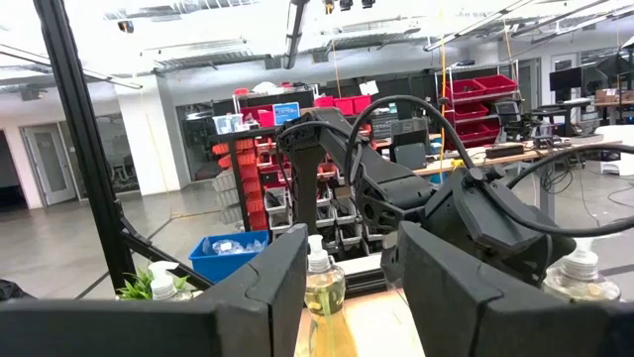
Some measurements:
### vertical distance from gripper axis to the soap bottle at pixel [576, 283] (tool frame)?
Down 5.9 in.

### How far left/right must the TCP travel to sit in line with the soap bottle at pixel [576, 283]?
Right 9.6 in.

### How far must the jaws travel forward to reach the level of the soap bottle at pixel [576, 283]?
6.4 in.

